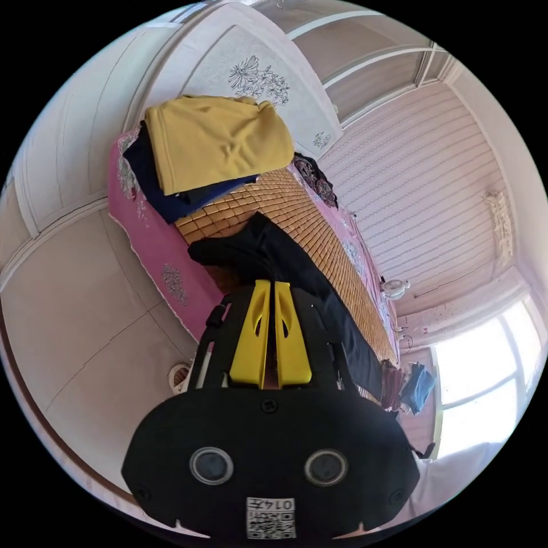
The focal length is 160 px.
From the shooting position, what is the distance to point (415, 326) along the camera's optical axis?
5.966 ft

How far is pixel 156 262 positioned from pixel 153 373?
1.625 ft

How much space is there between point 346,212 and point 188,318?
6.425ft

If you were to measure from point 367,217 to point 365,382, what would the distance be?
1.973m

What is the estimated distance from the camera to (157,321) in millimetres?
602

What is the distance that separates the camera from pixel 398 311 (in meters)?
2.230

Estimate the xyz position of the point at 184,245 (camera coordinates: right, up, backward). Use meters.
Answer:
(-0.186, 0.068, -0.292)

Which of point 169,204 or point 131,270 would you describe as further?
point 131,270

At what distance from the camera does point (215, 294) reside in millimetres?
311

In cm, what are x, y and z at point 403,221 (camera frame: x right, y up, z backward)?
(165.9, 74.8, -160.2)

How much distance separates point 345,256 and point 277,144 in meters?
0.853

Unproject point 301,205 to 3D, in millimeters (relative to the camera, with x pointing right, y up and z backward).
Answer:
(130, 374, -766)

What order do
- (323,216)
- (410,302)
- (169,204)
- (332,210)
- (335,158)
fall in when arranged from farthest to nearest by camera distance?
1. (410,302)
2. (335,158)
3. (332,210)
4. (323,216)
5. (169,204)

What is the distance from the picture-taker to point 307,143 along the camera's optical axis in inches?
45.74

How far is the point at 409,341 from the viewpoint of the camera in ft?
5.483

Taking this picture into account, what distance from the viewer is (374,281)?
4.541 ft

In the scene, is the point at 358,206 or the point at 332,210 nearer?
the point at 332,210

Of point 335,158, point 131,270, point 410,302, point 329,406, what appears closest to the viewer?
point 329,406

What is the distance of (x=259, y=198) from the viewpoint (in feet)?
1.721

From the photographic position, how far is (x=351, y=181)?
66.59 inches

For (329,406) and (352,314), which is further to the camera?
(352,314)

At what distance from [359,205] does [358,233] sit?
0.434 metres

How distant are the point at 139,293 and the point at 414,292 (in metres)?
3.127
